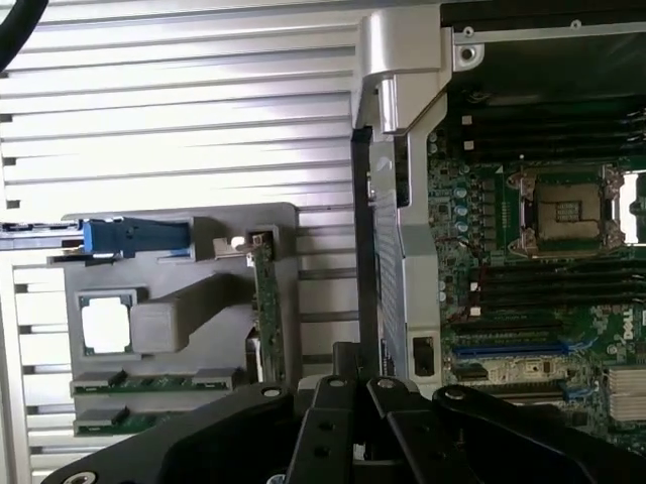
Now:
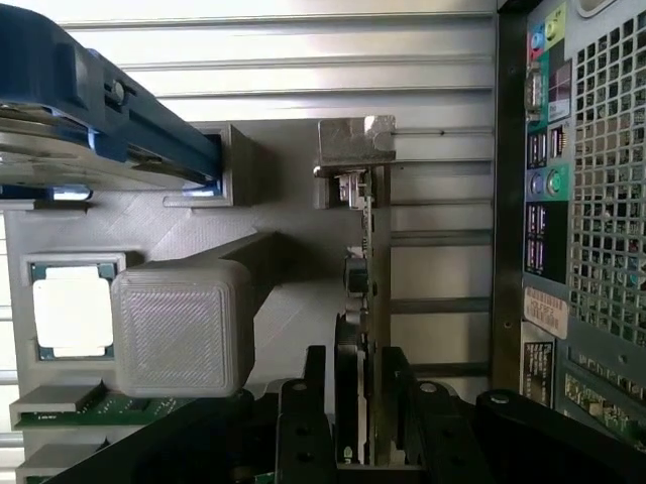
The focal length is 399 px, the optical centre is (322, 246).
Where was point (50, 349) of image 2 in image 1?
[92, 348]
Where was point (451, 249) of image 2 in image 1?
[338, 281]
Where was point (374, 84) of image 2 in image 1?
[285, 180]
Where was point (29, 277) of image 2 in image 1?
[79, 305]
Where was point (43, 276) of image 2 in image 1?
[88, 304]
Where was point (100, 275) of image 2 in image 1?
[122, 303]
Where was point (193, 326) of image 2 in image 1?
[160, 324]
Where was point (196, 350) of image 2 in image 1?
[161, 333]
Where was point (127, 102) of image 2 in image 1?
[135, 233]
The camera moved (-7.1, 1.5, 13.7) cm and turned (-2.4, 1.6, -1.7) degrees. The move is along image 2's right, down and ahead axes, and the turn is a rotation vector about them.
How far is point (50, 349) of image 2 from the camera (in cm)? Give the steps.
Match in image 1: (92, 348)
Lens distortion: small
Without the rotation = (92, 348) rotated by (2.4, -1.6, 1.7) degrees = (76, 325)
Shift in x = 76 − 50 = 26 px
Pixels from centre = 76 − 322 = -246 px
Depth = (focal length × move right − pixels from centre × move ahead) ÷ shift = (399 × (-7.1) − (-246) × 13.7) ÷ 26 = (-2832.9 − (-3370.2)) ÷ 26 = 537.3 ÷ 26 = 20.7 cm
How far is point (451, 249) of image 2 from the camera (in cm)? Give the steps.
Match in image 1: (338, 281)
Lens distortion: small
Without the rotation = (338, 281) rotated by (2.4, -1.6, 1.7) degrees = (326, 264)
Shift in x = 326 − 451 = -125 px
Pixels from centre = 326 − 322 = 4 px
Depth = (focal length × move right − pixels from centre × move ahead) ÷ shift = (399 × (-7.1) − 4 × 13.7) ÷ (-125) = (-2832.9 − 54.8) ÷ (-125) = -2887.7 ÷ (-125) = 23.1 cm
